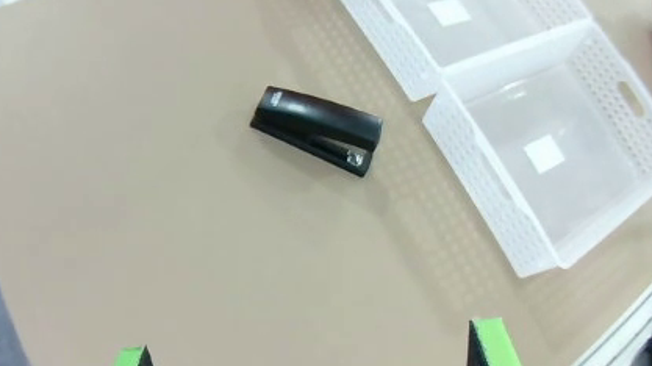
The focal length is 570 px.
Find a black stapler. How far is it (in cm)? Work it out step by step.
Pixel: (336, 133)
Edges: (260, 103), (374, 149)
Apparent span = sqrt((374 - 260)**2 + (149 - 103)**2) = 123 px
Real span ~ 11.0 cm
Depth = focal length * real span / apparent span = 570 * 11.0 / 123 = 51.0 cm
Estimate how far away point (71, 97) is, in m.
0.52
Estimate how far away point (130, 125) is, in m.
0.51
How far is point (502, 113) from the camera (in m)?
0.60
